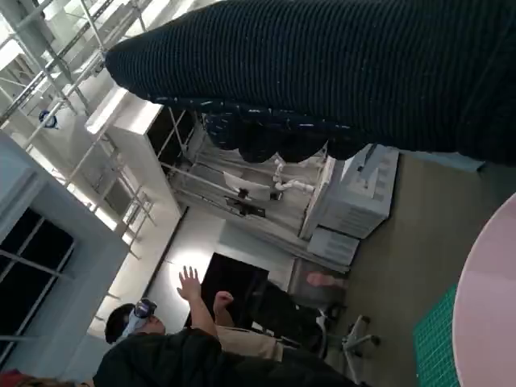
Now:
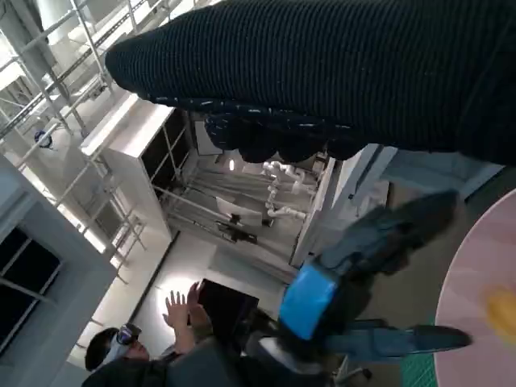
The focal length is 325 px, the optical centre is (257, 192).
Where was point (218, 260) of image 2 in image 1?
[227, 234]
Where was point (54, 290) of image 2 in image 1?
[70, 267]
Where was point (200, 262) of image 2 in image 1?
[210, 236]
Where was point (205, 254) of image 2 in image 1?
[214, 228]
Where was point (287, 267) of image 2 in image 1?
[296, 239]
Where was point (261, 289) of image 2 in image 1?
[271, 261]
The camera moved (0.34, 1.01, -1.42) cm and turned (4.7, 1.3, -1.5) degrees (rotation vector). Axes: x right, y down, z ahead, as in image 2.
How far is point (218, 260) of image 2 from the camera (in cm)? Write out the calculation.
Same point in image 1: (227, 234)
Lens distortion: small
With the camera's turn undone = (227, 234) rotated by (-4.7, -1.3, 1.5) degrees = (218, 261)
Parallax in y = 261 - 260 = 1 px, too small to triangulate
Depth ≈ 472.3 cm
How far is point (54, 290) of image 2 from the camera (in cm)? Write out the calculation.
Same point in image 1: (70, 267)
Lens distortion: small
With the camera's turn undone = (70, 267) rotated by (-4.7, -1.3, 1.5) degrees = (53, 292)
Parallax in y = 292 - 290 = 2 px, too small to triangulate
Depth ≈ 330.6 cm
